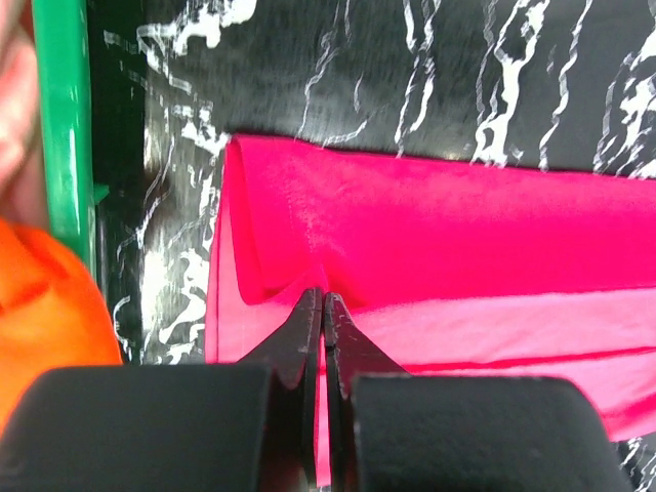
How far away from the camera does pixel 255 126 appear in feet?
0.648

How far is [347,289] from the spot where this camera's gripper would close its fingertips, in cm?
5.3

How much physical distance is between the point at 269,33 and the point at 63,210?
0.118 meters

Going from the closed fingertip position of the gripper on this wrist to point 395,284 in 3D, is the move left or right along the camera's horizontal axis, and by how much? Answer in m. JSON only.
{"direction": "right", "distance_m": 0.037}

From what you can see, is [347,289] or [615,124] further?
[615,124]

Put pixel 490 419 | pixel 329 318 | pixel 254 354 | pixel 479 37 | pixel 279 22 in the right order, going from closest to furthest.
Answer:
pixel 490 419, pixel 254 354, pixel 329 318, pixel 279 22, pixel 479 37

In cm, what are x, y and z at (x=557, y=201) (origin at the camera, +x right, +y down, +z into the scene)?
(14.5, -3.1, 25.3)

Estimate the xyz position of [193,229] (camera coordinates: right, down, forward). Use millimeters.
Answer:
(-71, -11, 209)

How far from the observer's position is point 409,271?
22.0 cm

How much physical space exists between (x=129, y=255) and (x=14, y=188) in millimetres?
67

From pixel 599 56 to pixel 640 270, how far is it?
0.477 ft

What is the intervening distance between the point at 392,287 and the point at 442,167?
2.99 inches

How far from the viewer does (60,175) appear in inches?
5.05

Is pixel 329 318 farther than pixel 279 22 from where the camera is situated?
No

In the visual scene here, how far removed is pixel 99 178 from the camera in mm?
188

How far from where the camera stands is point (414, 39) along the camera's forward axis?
201mm

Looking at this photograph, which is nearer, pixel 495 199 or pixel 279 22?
pixel 279 22

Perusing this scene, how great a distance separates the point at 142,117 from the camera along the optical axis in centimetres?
18.3

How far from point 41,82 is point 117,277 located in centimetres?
11.3

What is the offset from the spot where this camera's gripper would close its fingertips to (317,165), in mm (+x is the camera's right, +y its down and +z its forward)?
(-4, -62, 54)

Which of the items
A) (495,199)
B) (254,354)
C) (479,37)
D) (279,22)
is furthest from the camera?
(495,199)

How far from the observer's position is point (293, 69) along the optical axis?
0.192 m

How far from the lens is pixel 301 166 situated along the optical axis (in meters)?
0.200

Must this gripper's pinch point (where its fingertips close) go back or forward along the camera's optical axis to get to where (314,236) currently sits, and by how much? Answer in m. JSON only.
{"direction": "forward", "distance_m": 0.045}

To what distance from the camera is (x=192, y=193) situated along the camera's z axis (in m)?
0.202

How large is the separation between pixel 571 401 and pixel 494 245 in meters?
0.222

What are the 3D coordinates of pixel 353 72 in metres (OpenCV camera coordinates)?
(0.012, -0.089, 0.200)
